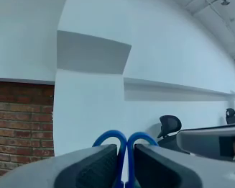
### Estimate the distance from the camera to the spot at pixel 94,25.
519 millimetres

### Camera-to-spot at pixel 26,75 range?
537 millimetres

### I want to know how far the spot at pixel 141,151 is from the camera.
93 millimetres

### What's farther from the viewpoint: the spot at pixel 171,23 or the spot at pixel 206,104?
The spot at pixel 206,104

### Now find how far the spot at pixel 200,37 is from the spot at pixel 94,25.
2097 millimetres

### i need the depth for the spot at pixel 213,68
1509 millimetres

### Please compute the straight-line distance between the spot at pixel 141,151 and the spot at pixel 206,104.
1976 millimetres

